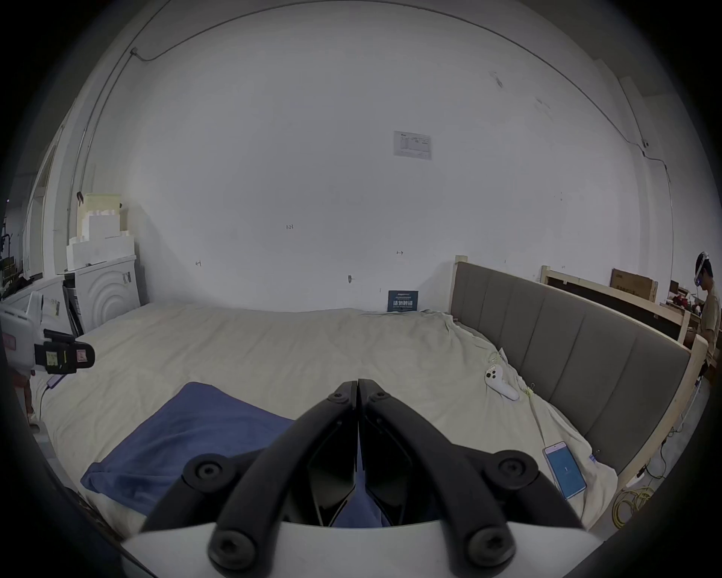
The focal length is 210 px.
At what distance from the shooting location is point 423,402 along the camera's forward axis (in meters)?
0.479

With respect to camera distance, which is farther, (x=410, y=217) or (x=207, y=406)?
(x=410, y=217)

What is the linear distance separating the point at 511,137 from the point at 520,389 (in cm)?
156.1

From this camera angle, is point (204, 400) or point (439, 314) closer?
point (204, 400)

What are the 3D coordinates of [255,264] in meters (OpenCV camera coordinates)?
(-0.599, -0.141, 1.113)

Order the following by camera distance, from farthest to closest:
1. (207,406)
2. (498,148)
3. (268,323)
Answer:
(498,148) > (268,323) > (207,406)

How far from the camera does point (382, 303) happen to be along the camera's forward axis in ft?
3.971

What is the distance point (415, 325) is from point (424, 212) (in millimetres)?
622

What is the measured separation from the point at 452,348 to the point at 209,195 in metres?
1.498

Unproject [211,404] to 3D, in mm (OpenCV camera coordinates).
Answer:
(-373, 285, 393)

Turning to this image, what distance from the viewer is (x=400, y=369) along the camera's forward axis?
2.049 feet

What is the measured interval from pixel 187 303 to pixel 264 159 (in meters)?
1.014

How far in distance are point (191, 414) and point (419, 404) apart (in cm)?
56.7

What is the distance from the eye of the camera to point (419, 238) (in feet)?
3.739

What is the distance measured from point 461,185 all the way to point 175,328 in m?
1.693

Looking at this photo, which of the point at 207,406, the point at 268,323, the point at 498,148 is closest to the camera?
the point at 207,406

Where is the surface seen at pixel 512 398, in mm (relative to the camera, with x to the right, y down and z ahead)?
(409, 295, 436)

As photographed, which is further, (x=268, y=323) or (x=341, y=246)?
(x=341, y=246)

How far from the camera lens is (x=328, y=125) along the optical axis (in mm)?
952

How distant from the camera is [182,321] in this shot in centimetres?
81.6

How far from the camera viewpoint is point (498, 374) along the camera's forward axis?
1.628 ft

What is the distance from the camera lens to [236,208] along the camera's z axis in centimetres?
102.8

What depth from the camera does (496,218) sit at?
1.129 meters
